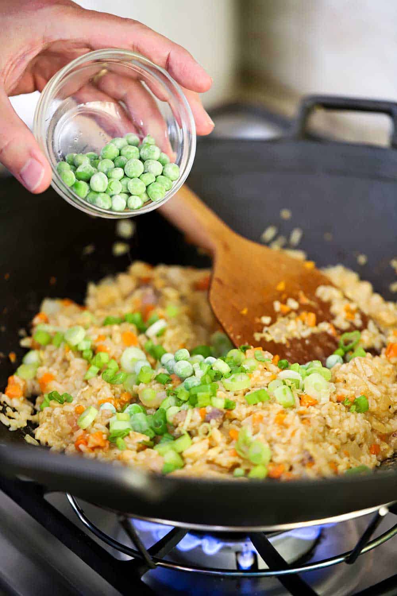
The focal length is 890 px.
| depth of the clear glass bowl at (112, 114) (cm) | 45.0 |
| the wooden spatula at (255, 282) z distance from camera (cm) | 48.8 |
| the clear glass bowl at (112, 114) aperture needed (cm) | 7.8 |
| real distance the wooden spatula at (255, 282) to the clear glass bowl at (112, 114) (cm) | 11.9 |
